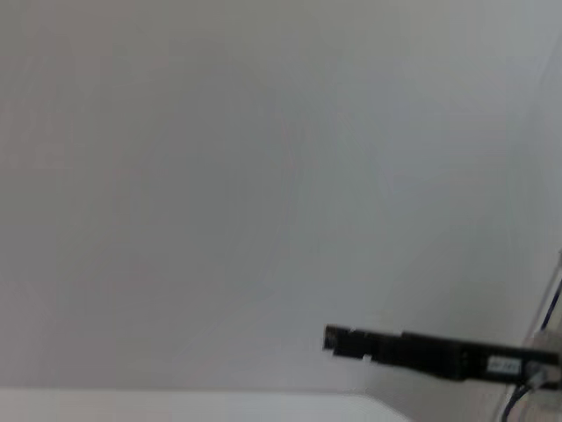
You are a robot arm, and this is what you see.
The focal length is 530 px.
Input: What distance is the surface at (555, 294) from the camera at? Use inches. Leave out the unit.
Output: 35.6
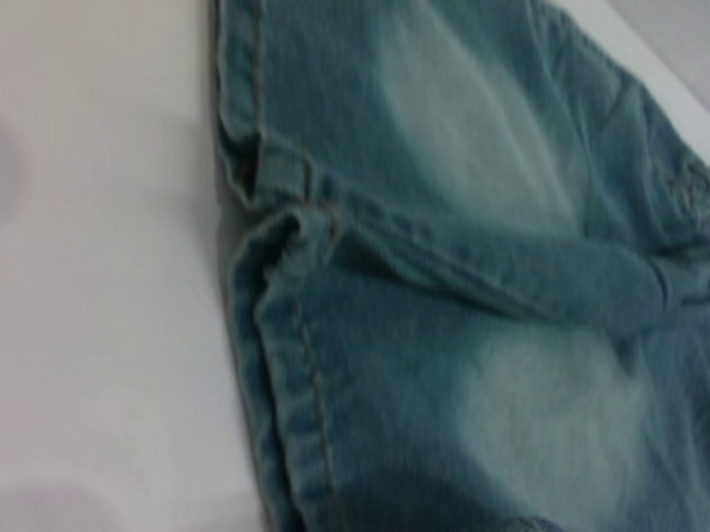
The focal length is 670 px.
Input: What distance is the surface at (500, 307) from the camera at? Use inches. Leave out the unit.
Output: 10.2
